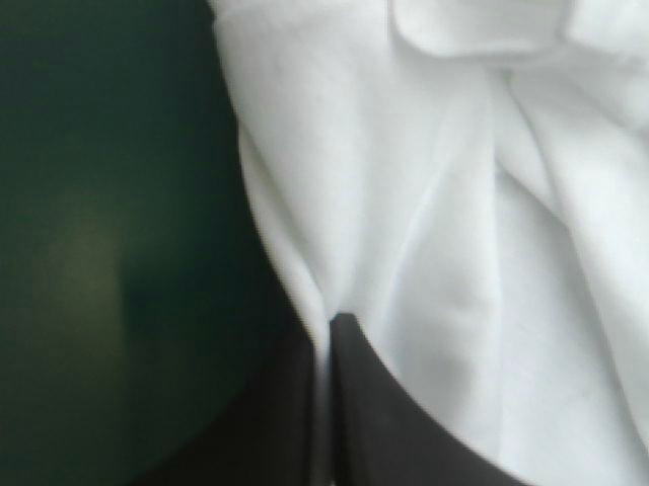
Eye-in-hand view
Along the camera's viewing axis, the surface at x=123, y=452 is 149 millimeters out.
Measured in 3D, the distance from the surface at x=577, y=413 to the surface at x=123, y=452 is 134 millimeters.
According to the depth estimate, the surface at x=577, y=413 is 149 millimeters from the camera.
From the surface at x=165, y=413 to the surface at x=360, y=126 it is 100 millimeters.
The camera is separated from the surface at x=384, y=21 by 125 millimeters.
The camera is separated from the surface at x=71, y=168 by 135 millimeters.
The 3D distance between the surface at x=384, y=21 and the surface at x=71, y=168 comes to 90 millimeters.
